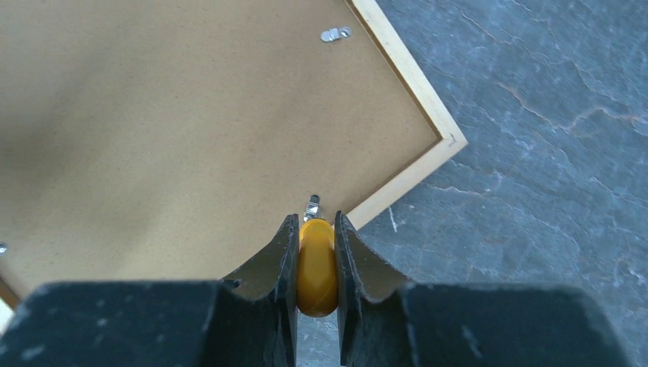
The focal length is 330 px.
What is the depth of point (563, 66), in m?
0.281
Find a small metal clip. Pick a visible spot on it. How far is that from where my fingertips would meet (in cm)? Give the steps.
Where the fingertips would meet: at (318, 221), depth ≈ 15.0 cm
Small metal clip: at (332, 34), depth ≈ 24.6 cm
Forward = object depth - fingertip depth = 24.6 - 15.0 = 9.6 cm
Right of the fingertips ≈ 0.9 cm
Down from the fingertips ≈ -12.9 cm
Straight-line distance = √(forward² + right² + down²) = √(9.6² + 0.9² + (-12.9)²) = 16.1 cm
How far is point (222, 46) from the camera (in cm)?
23.5
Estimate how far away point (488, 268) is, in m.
0.281
